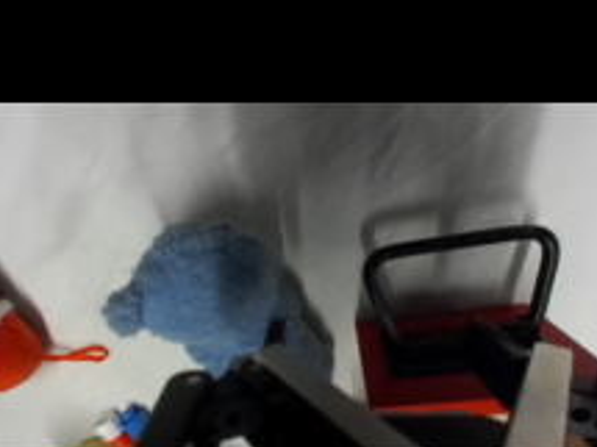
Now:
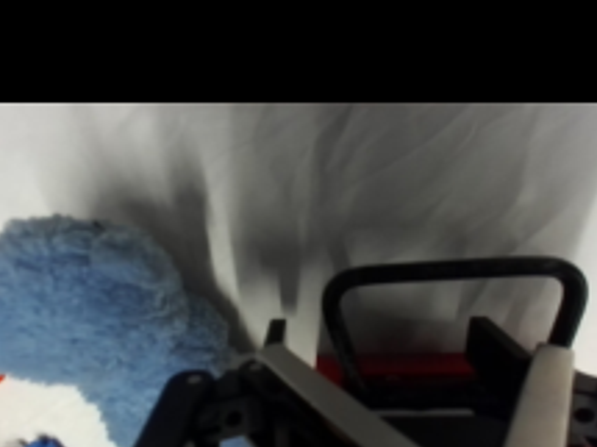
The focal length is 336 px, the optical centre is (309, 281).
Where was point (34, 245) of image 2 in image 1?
[192, 242]
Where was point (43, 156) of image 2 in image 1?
[159, 176]
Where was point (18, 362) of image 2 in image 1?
[177, 324]
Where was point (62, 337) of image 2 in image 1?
[209, 305]
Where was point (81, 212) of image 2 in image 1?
[185, 217]
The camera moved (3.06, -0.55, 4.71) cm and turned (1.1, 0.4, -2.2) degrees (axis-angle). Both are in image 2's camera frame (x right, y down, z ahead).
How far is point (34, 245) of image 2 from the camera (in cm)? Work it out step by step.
In image 1: (192, 242)
Lens distortion: small
With the camera's turn undone = (192, 242) rotated by (-1.1, -0.4, 2.2) degrees = (191, 244)
Disparity in x = 191 - 34 = 157 px
Pixels from centre = 191 - 309 = -118 px
Depth = (focal length * move right - pixels from centre * move ahead) / disparity = (336 * 3.06 - (-118) * 4.71) / 157 = (1028.16 - (-555.78)) / 157 = 1583.94 / 157 = 10.1 cm
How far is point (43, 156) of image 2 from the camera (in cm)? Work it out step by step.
In image 1: (159, 176)
Lens distortion: small
With the camera's turn undone = (159, 176) rotated by (-1.1, -0.4, 2.2) degrees = (161, 177)
Disparity in x = 161 - 43 = 118 px
Pixels from centre = 161 - 309 = -148 px
Depth = (focal length * move right - pixels from centre * move ahead) / disparity = (336 * 3.06 - (-148) * 4.71) / 118 = (1028.16 - (-697.08)) / 118 = 1725.24 / 118 = 14.6 cm
